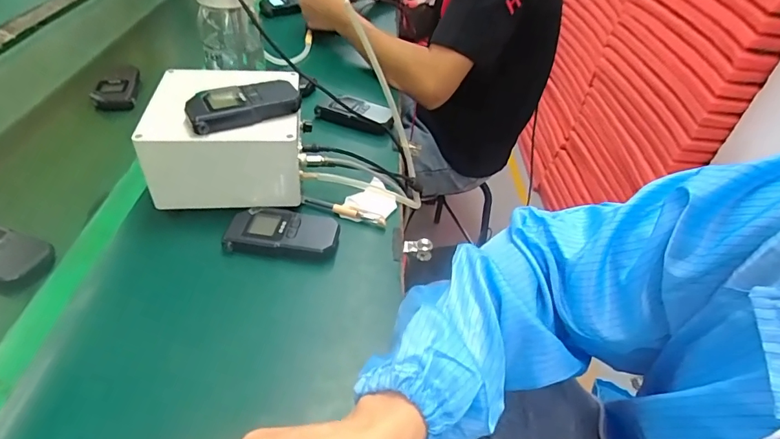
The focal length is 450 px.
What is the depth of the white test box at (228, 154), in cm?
53.6
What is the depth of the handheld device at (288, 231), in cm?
49.8
